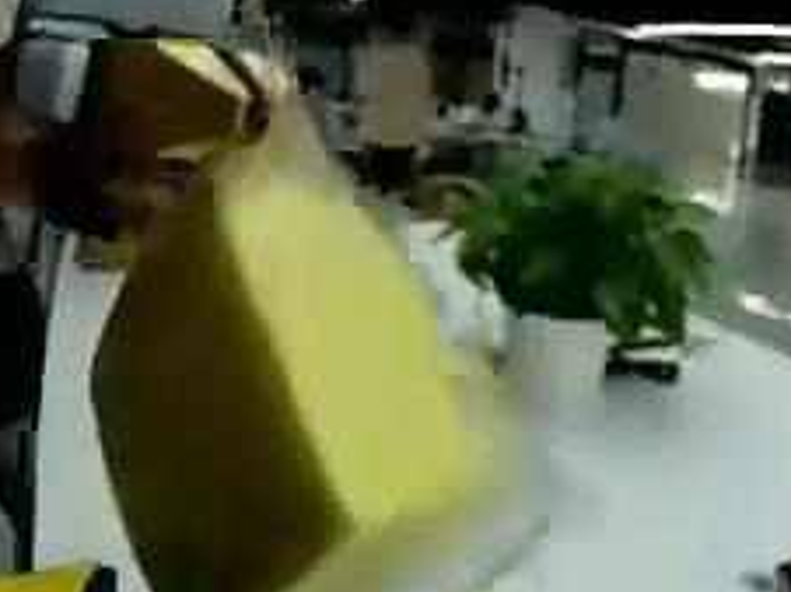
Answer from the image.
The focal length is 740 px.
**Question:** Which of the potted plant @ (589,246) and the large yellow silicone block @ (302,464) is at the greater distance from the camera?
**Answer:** That would be the potted plant.

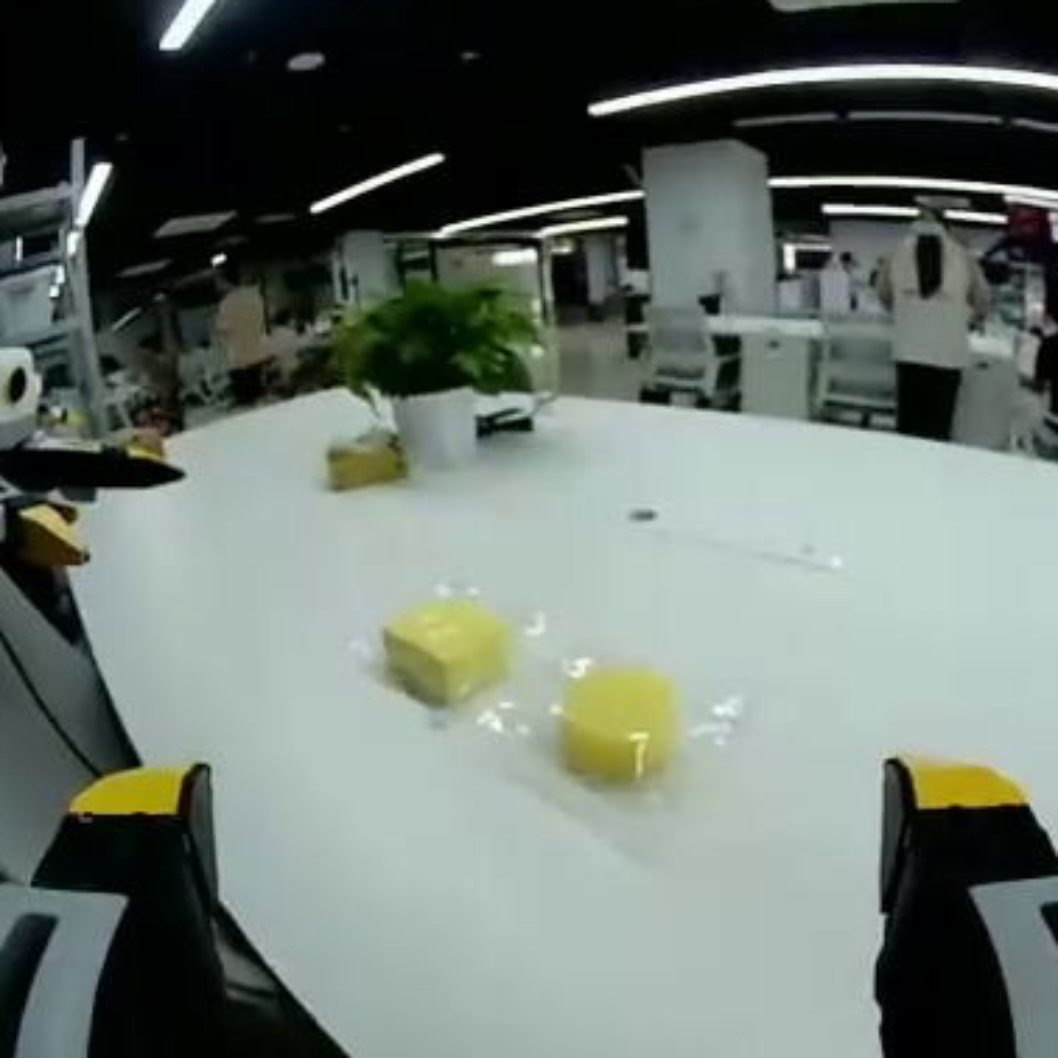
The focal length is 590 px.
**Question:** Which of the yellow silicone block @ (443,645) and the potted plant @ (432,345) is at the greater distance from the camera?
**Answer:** That would be the potted plant.

